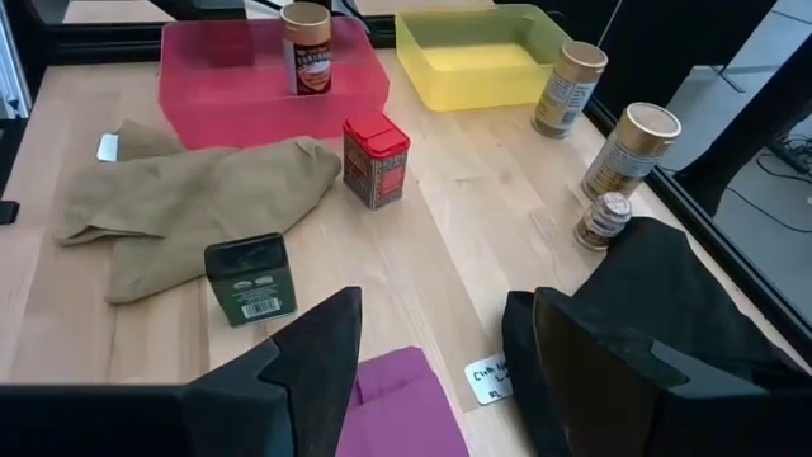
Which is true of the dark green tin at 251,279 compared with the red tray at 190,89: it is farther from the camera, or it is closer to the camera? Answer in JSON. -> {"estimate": "closer"}
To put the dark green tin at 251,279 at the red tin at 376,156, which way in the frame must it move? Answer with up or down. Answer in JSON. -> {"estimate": "up"}
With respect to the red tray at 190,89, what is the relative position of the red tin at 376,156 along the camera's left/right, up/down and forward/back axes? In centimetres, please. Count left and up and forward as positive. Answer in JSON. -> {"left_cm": -25.6, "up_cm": -11.5, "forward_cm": -14.4}
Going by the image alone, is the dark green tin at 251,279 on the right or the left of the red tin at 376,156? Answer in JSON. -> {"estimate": "left"}
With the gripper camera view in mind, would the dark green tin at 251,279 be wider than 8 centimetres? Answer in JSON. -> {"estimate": false}
